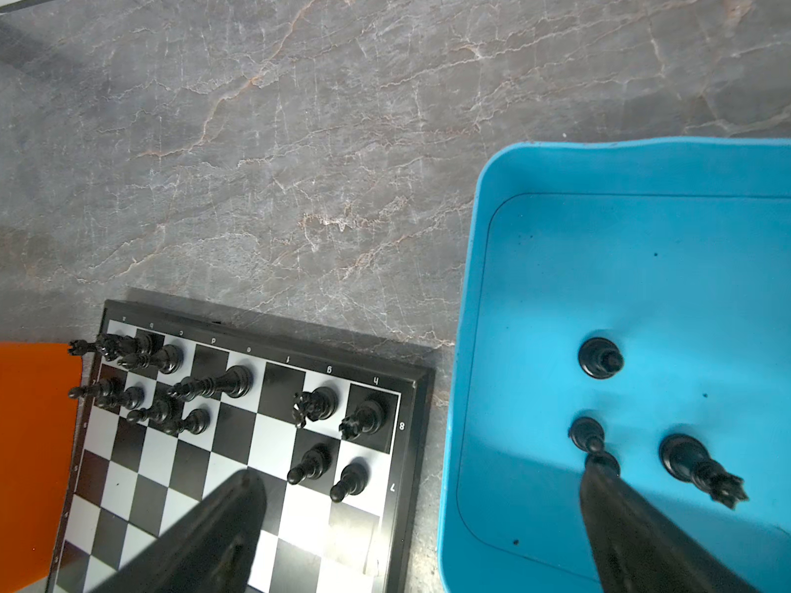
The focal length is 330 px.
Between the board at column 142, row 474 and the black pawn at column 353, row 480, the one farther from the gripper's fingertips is the board.
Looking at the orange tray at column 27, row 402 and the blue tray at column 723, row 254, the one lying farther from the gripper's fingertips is the orange tray.
